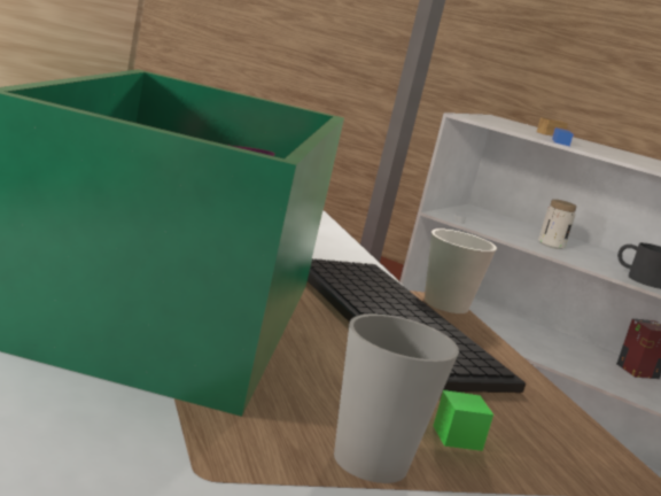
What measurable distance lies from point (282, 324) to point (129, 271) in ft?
0.761

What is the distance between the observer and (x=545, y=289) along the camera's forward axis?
2229 millimetres

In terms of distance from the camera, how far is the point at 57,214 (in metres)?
0.698

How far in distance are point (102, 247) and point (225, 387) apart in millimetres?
155

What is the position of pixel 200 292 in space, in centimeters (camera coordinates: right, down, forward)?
(-10.7, 3.6, 70.0)

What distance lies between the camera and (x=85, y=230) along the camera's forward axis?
2.291 feet

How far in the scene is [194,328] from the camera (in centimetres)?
70.8

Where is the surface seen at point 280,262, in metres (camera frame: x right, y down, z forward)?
(-0.042, 0.012, 0.724)

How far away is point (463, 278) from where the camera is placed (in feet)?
3.635

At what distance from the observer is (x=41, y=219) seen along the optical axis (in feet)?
2.298

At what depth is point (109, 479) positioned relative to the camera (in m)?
0.592

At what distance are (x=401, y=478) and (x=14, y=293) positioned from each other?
356mm

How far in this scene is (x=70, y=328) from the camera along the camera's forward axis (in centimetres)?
72.1

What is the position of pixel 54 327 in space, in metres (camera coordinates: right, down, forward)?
(-0.235, 0.068, 0.723)

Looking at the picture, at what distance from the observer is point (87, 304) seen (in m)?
0.714
